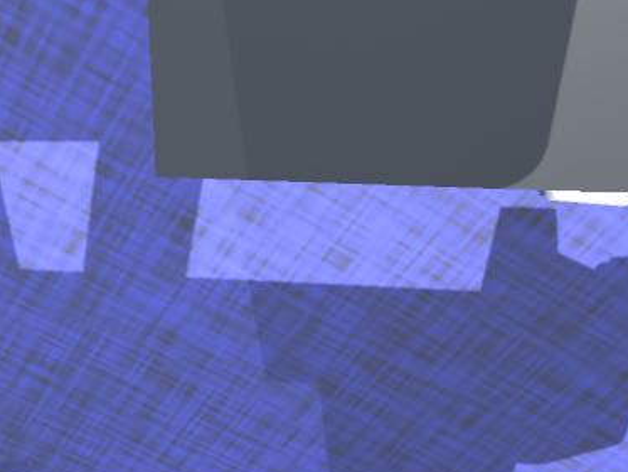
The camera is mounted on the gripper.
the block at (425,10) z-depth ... 0.09 m
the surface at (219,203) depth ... 0.16 m
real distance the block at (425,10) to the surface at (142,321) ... 0.10 m
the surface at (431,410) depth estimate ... 0.19 m
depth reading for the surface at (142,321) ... 0.17 m
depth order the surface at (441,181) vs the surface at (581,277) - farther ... The surface at (581,277)
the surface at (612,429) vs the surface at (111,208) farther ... The surface at (612,429)
